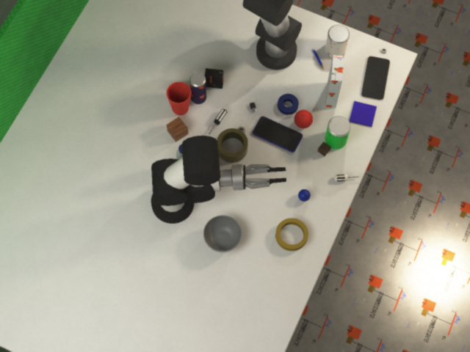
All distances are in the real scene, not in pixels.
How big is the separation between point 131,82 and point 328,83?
26.47 inches

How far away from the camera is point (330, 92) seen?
9.709 ft

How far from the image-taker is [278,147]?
9.850 ft

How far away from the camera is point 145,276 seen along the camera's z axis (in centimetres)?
282.9

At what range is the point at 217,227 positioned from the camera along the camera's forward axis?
9.456 ft

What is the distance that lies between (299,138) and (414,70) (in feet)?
4.354

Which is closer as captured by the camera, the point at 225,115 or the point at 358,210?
the point at 225,115

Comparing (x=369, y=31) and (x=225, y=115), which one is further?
(x=369, y=31)

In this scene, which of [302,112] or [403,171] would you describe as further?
[403,171]

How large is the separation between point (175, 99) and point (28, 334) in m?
0.907

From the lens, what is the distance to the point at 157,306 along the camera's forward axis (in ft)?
9.165

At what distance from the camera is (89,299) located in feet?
9.187

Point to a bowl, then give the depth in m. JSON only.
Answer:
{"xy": [222, 233], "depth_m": 2.881}

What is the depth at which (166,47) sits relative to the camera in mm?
3145

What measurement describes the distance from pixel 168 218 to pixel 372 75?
867 mm

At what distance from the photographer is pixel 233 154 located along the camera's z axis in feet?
9.641

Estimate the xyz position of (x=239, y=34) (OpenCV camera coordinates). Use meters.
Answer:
(0.017, -0.498, 3.168)

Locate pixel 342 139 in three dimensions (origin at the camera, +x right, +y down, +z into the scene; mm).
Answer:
(348, -118, 2928)
